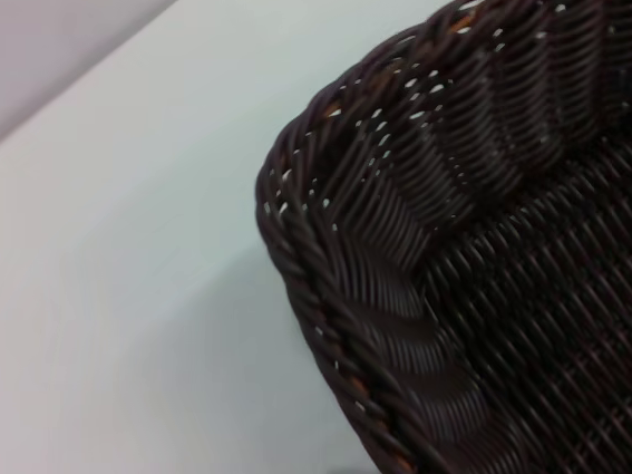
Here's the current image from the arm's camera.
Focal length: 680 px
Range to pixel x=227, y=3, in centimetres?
The camera is 44.9 cm from pixel x=227, y=3.

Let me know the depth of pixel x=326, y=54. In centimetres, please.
It's about 41.8 cm away.

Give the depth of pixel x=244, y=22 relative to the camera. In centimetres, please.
Looks like 44.0 cm.

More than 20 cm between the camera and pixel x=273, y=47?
Yes

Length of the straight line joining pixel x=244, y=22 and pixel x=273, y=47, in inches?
It comes to 1.2 in.

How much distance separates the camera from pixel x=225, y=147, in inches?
The depth is 16.1 in.

